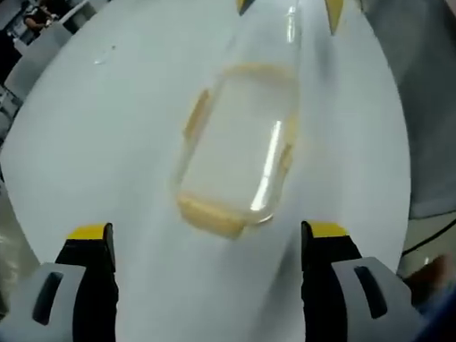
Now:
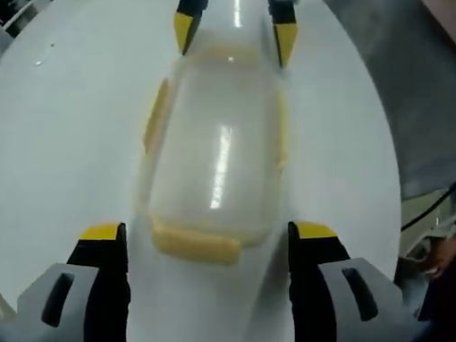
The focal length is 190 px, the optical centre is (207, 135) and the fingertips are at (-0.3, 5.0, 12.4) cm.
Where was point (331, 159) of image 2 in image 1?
[345, 169]
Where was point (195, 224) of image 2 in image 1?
[213, 201]
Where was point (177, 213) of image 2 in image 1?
[202, 191]
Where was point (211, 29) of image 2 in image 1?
[255, 43]
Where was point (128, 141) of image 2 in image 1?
[169, 139]
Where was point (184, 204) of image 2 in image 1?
[210, 185]
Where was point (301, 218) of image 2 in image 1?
[315, 218]
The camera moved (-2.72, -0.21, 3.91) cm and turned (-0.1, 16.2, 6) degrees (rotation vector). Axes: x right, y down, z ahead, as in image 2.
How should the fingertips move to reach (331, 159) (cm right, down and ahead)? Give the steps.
Same point in image 1: (345, 169)
Lens distortion: too large to triangulate
Estimated depth ≈ 14.9 cm
Right of the camera ≈ 11.5 cm
Down from the camera ≈ 2.3 cm
From the fingertips = (right, down, depth) - fingertips = (11.5, 2.3, 14.9) - (-0.3, 5.0, 12.4) = (11.8, -2.7, 2.5) cm
Between the fingers? no
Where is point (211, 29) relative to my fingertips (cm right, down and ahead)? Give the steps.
Same point in image 1: (255, 43)
Lens distortion: too large to triangulate
Estimated depth ≈ 23.5 cm
Right of the camera ≈ 0.5 cm
Down from the camera ≈ -14.7 cm
From the fingertips = (right, down, depth) - fingertips = (0.5, -14.7, 23.5) - (-0.3, 5.0, 12.4) = (0.8, -19.7, 11.1) cm
Between the fingers? no
